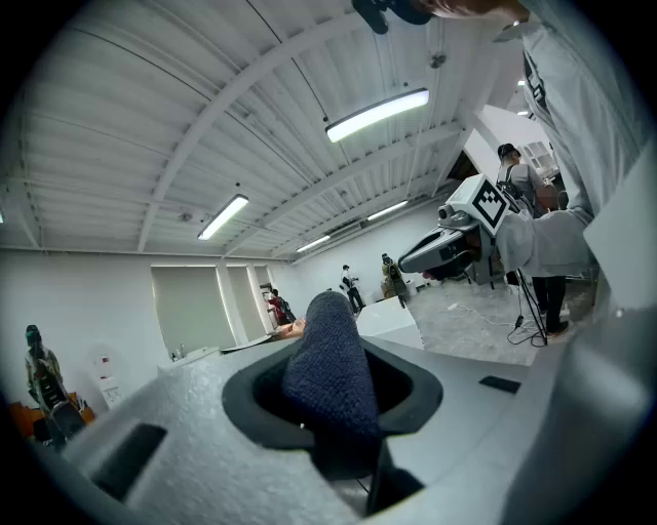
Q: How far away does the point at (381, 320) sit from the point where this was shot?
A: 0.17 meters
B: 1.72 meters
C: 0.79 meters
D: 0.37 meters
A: B: 1.72 meters
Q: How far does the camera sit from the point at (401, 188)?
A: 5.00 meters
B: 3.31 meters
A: B: 3.31 meters
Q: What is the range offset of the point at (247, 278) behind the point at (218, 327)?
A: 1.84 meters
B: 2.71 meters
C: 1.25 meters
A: C: 1.25 meters
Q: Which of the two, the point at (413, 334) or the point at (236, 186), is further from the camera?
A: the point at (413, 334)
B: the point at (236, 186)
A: B: the point at (236, 186)
